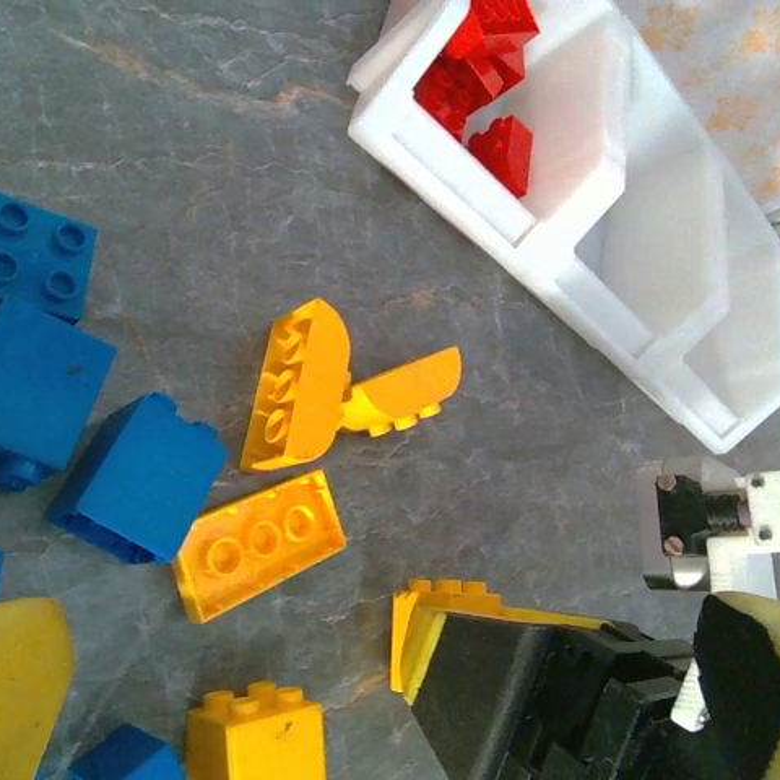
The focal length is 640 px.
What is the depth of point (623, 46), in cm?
37.0
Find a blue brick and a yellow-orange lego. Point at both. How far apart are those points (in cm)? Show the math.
Blue brick: at (18, 405), depth: about 16.4 cm
Yellow-orange lego: at (254, 543), depth: about 22.5 cm
Offset in the image plane: about 7.0 cm
Depth offset = 22.5 - 16.4 = 6.1 cm
Straight-line distance = sqrt(offset in the image plane^2 + depth offset^2) = sqrt(7.0^2 + 6.1^2) = 9.3 cm
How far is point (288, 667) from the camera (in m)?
0.23
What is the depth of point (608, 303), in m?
0.36
